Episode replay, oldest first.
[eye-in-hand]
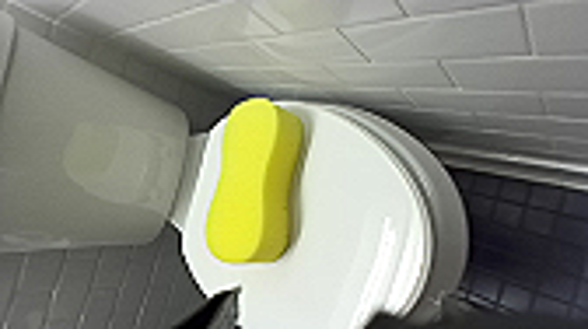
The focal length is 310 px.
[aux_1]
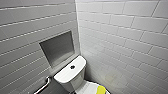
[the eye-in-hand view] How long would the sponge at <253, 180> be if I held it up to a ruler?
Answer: 22.3 cm
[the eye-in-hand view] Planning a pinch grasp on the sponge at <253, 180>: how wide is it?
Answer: 10.4 cm
